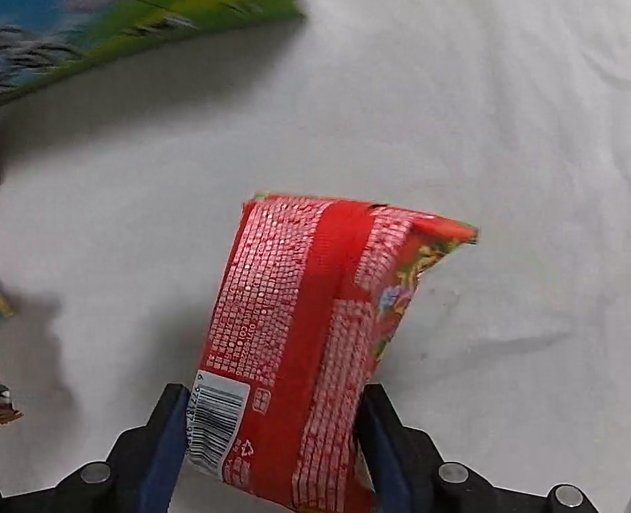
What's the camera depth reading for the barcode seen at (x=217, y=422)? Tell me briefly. Close to 0.101 m.
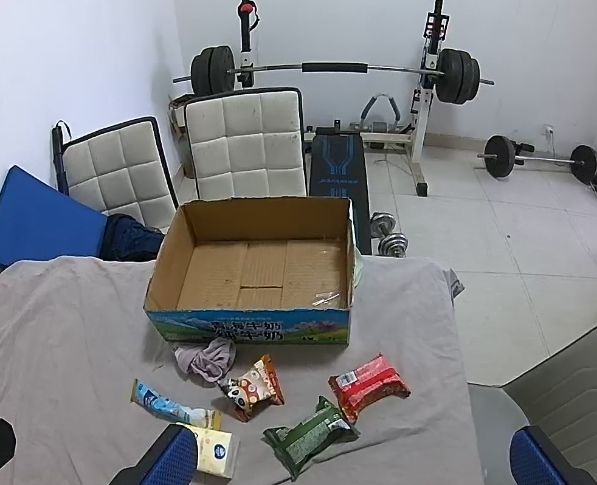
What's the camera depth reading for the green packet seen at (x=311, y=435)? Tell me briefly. Close to 0.474 m.
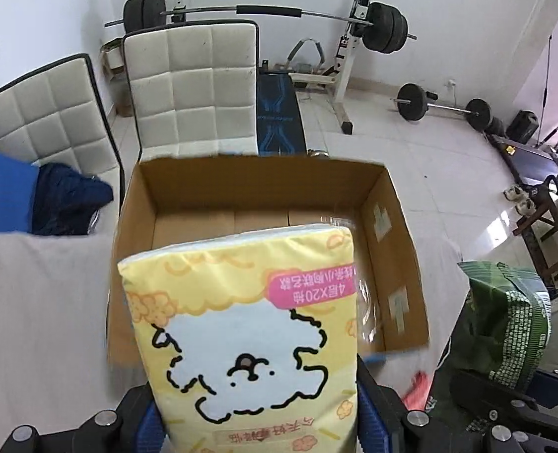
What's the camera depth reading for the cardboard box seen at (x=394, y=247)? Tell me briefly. Close to 0.365 m.
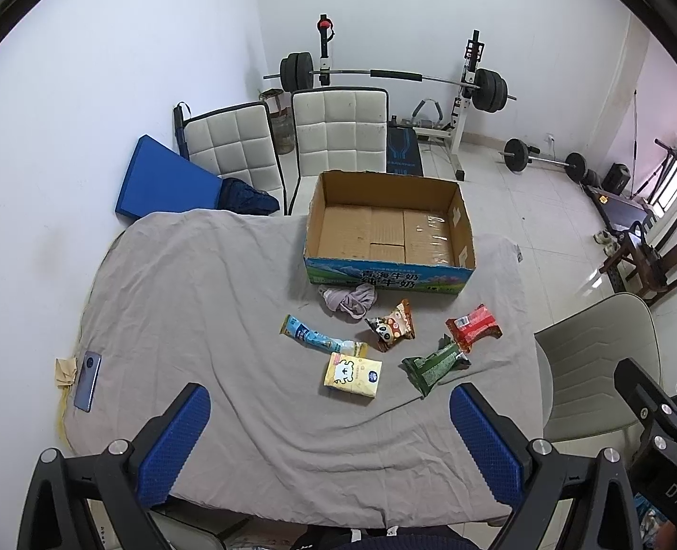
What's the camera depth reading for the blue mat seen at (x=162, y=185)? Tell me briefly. Close to 0.808 m.
